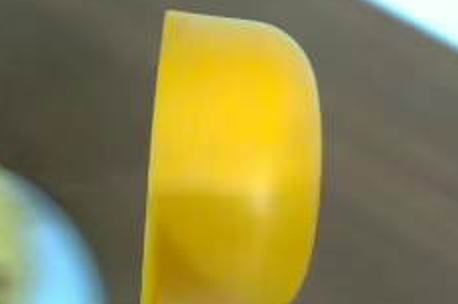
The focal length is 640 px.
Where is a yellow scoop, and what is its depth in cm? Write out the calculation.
Position in the image: (233, 152)
Edge pixels: (151, 172), (318, 185)
Span in the image = sqrt((318 - 151)^2 + (185 - 172)^2) = 168 px
True span ≈ 2.9 cm
Distance = focal length * true span / span in the image = 640 * 2.9 / 168 = 11.0 cm
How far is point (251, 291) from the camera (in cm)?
10.7
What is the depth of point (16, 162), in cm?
33.6
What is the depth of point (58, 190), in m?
0.331
